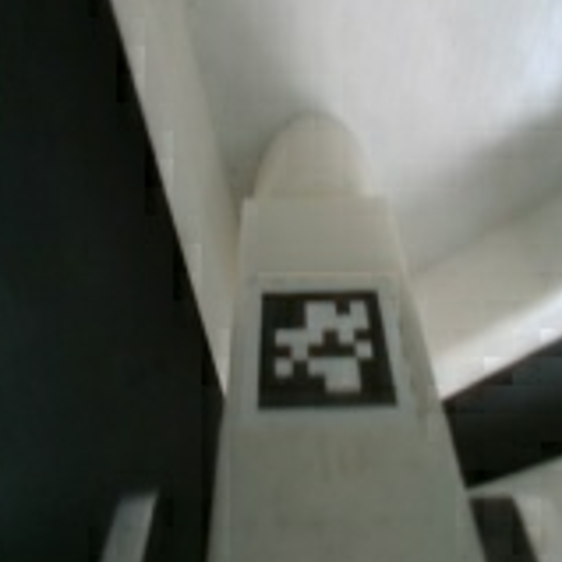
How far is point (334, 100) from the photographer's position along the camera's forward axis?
0.480ft

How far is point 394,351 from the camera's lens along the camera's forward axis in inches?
3.18

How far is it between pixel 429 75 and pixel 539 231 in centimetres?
3.7

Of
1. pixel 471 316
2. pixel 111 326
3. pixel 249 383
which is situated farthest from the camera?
pixel 111 326

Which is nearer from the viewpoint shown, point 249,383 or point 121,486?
point 249,383

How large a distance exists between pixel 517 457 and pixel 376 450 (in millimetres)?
120

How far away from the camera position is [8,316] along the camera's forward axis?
16.5 cm

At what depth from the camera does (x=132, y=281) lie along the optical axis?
16.2 cm

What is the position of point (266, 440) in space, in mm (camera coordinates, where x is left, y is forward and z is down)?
(2, 72, 11)

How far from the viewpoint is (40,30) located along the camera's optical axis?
14.4 centimetres

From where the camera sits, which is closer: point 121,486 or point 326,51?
point 326,51

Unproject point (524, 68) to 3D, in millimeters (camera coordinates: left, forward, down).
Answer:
(-63, 143, -31)

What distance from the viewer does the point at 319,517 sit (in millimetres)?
66

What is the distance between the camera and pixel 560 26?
140mm

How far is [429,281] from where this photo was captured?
0.155 m

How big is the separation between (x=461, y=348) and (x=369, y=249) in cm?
4.9

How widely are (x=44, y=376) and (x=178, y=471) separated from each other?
0.043 metres

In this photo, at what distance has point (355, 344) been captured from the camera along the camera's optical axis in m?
0.082

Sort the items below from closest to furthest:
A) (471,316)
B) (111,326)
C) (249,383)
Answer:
(249,383), (471,316), (111,326)

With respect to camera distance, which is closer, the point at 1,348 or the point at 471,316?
the point at 471,316

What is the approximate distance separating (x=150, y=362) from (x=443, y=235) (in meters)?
0.088

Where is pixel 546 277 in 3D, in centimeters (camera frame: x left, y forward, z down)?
(-6.4, 13.5, -0.1)

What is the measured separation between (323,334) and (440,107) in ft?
0.257
